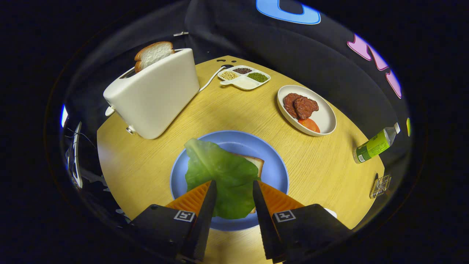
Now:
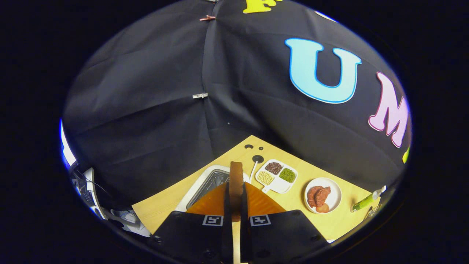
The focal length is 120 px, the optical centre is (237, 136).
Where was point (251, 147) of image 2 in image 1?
[223, 60]
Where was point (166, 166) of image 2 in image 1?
hidden
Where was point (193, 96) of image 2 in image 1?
[174, 34]
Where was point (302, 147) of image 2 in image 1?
[279, 62]
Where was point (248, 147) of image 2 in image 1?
[220, 61]
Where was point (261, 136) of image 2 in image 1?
[237, 56]
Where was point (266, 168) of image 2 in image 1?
[233, 70]
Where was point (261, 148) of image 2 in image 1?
[233, 61]
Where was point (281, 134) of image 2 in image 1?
[256, 51]
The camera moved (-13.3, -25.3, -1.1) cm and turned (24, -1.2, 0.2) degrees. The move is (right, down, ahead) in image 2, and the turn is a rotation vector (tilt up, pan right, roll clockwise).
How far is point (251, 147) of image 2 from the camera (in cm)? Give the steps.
In image 1: (223, 60)
Lens distortion: too large to triangulate
Estimated depth ≈ 62.5 cm
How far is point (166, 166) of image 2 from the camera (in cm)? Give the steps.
In image 1: hidden, so can't triangulate
Estimated depth ≈ 71.9 cm
